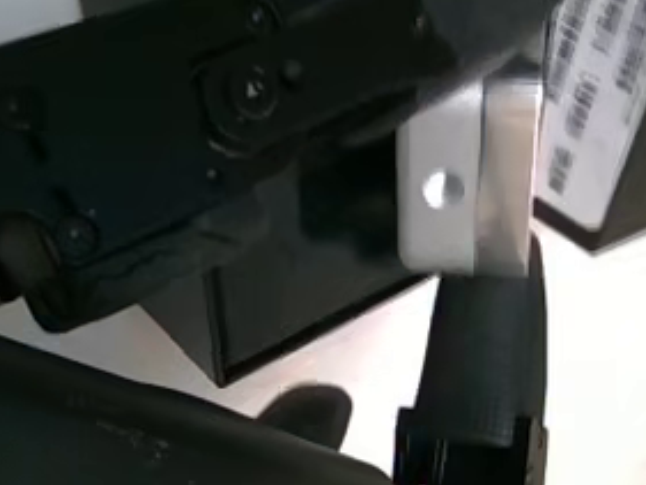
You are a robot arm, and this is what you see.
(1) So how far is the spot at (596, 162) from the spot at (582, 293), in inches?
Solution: 4.5
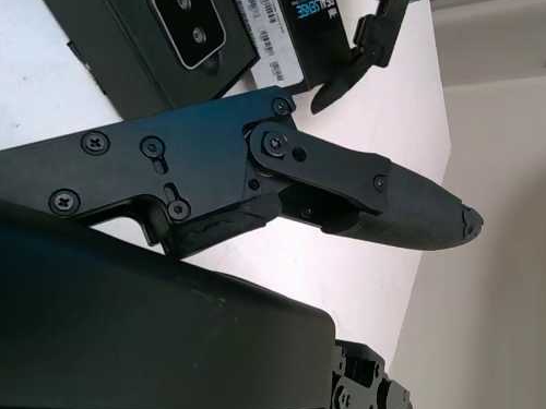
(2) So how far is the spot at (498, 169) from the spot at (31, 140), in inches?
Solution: 43.6
